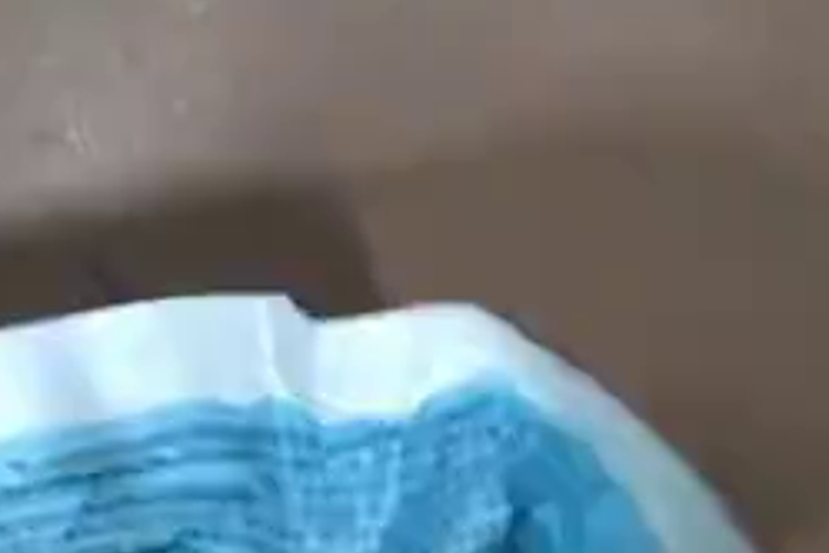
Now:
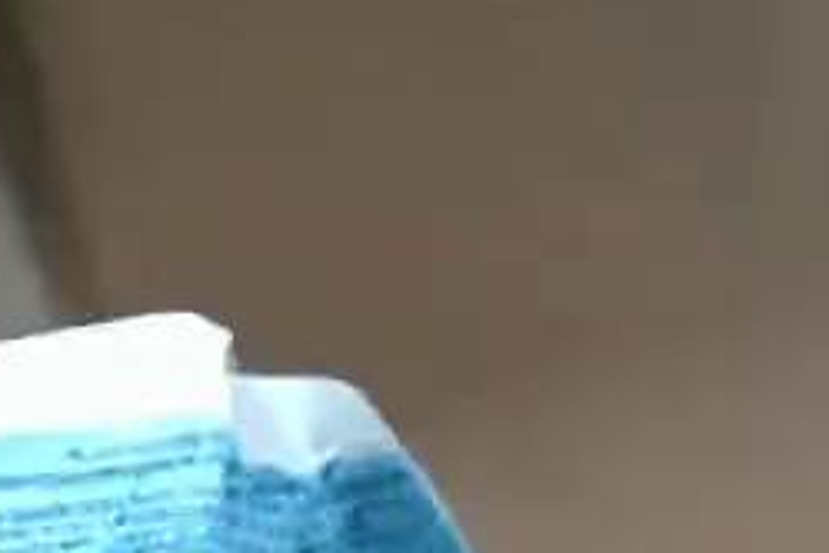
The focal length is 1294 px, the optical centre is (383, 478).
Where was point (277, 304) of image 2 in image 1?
[691, 225]
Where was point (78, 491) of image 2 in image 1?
moved
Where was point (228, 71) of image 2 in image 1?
out of view
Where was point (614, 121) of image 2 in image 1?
out of view
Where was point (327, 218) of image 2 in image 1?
out of view
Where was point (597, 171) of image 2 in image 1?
out of view
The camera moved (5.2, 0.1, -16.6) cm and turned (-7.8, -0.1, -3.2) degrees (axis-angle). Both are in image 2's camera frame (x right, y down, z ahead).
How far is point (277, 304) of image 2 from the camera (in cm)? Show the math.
In image 1: (691, 225)
Lens distortion: small
Corrected for the turn = (691, 225) rotated by (7.8, 0.1, 3.2) degrees = (724, 55)
Disparity in x = 724 - 277 = 447 px
Pixels from centre = 724 - 383 = 341 px
Depth = (focal length × move right - pixels from centre × move ahead) / disparity = (1294 × 5.2 - 341 × (-16.6)) / 447 = (6728.8 - (-5660.6)) / 447 = 12389.4 / 447 = 27.7 cm
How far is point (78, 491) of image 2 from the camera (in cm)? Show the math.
In image 1: it moved, so can't triangulate
Depth by eye ≈ 12.9 cm
